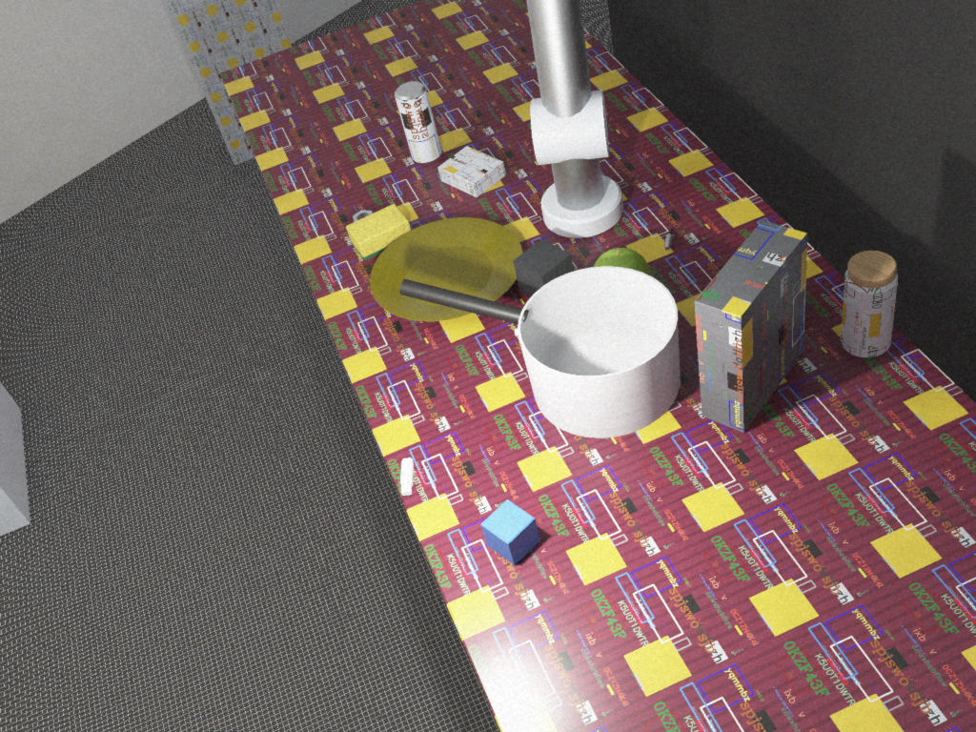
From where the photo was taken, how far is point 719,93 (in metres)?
2.11

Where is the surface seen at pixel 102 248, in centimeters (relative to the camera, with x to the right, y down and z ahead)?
(-112.4, -34.3, 315.9)

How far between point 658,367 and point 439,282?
0.44 meters

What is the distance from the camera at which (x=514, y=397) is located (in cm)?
144.7

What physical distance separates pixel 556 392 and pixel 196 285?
1.85 m

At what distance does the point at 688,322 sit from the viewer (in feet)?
4.87

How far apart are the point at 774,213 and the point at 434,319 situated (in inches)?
20.90

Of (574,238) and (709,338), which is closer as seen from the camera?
(709,338)

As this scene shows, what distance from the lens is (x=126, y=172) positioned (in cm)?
342.6

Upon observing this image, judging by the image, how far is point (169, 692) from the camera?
2.08 metres

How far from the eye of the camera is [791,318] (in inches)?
52.34

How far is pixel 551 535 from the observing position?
4.208 ft

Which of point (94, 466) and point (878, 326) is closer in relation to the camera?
point (878, 326)

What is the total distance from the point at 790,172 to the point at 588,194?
526mm

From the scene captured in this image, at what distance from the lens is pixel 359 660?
2049 mm

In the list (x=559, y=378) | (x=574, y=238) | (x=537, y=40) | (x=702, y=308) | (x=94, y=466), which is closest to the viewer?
(x=702, y=308)

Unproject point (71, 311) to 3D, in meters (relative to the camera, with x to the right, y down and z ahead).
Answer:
(-1.142, -0.150, 2.975)
